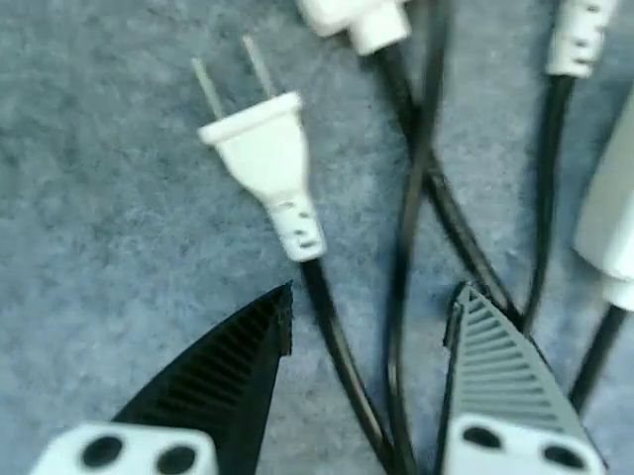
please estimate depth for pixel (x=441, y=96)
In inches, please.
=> around 4.2 inches
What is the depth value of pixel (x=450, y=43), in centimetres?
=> around 10.5 centimetres
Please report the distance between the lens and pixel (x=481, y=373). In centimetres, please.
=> around 9.3 centimetres
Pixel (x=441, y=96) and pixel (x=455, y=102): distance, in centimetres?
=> around 0.4 centimetres
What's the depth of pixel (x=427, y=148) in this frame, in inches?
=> around 4.3 inches
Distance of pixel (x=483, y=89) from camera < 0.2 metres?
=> yep
